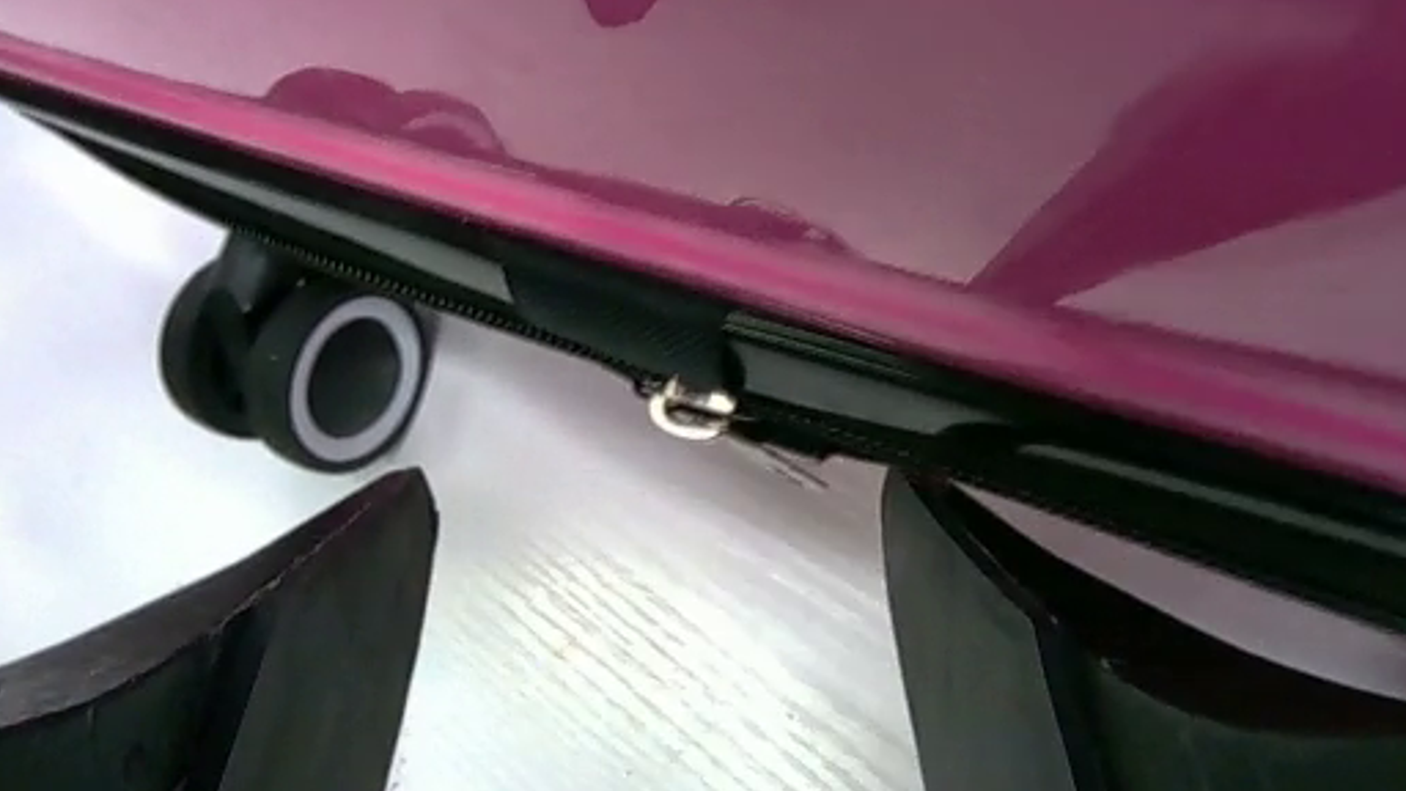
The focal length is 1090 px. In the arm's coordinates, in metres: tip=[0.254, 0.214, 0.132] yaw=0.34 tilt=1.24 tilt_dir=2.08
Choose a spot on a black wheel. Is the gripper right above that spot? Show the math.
Black wheel: pixel (339, 358)
Spot straight below the gripper: (891, 570)
Error right in the picture ≈ -0.143 m
Error up in the picture ≈ 0.063 m
Picture right, in the arm's axes = (cos(yaw), sin(yaw)) = (cos(0.34), sin(0.34)) = (0.943, 0.333)
Picture up, in the arm's axes = (-sin(yaw), cos(yaw)) = (-0.333, 0.943)
Move = error right * picture right + error up * picture up = -0.143 * (0.943, 0.333) + 0.063 * (-0.333, 0.943) = (-0.156, 0.012) m
Target = tip + move = (0.254, 0.214) + (-0.156, 0.012) = (0.098, 0.226) m
Distance to move = sqrt((-0.156)^2 + 0.012^2) = 0.156 m
Lined up (within 0.02 m)? 0.156 >= 0.02, so no
